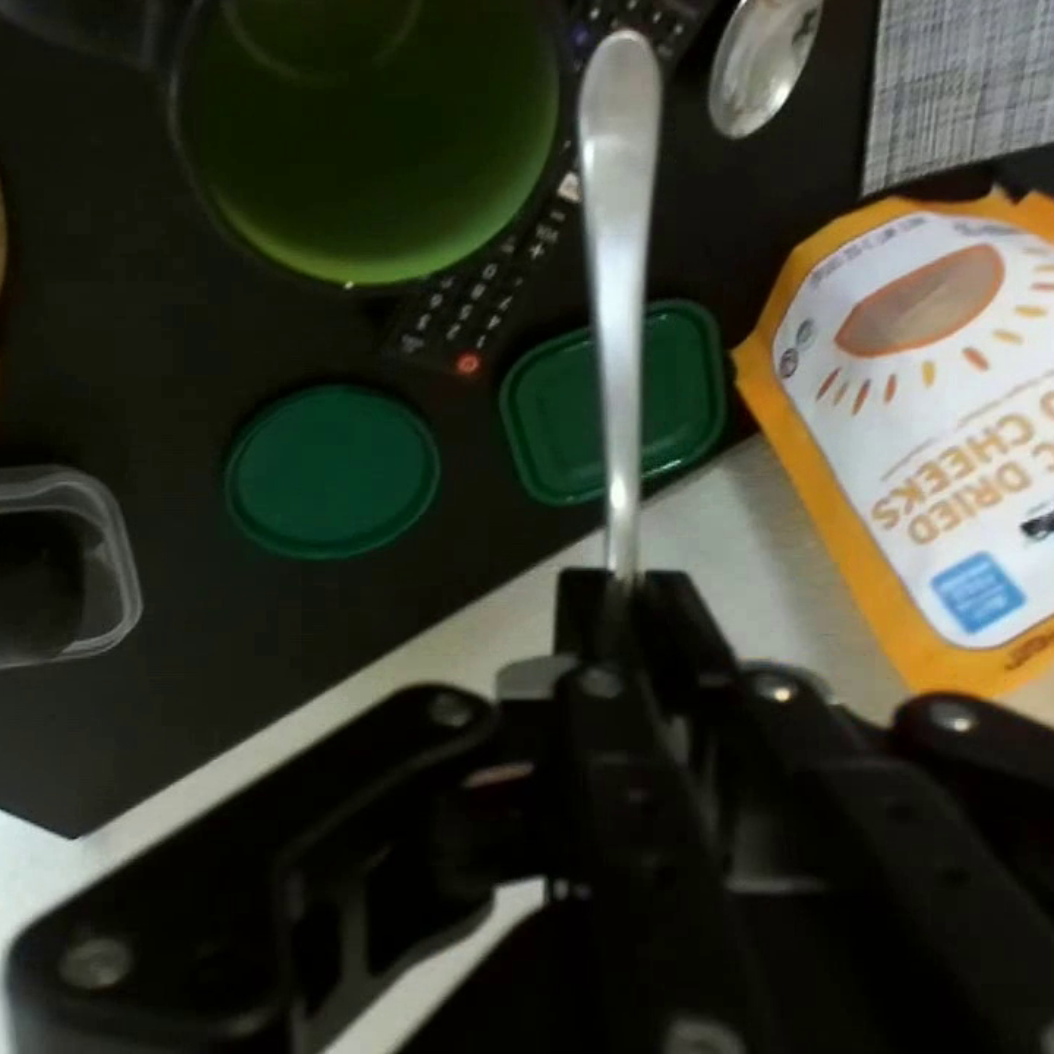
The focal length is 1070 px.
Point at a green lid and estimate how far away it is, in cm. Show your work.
Location: (331, 473)
Edges: (226, 472), (438, 472)
Size in pixels = 438 − 226 = 212 px
Actual size ≈ 8.8 cm
Distance = focal length × actual size / size in pixels = 1070 × 8.8 / 212 = 44.4 cm
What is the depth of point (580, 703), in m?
0.124
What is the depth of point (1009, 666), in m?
0.299
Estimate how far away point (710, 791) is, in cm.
13.3
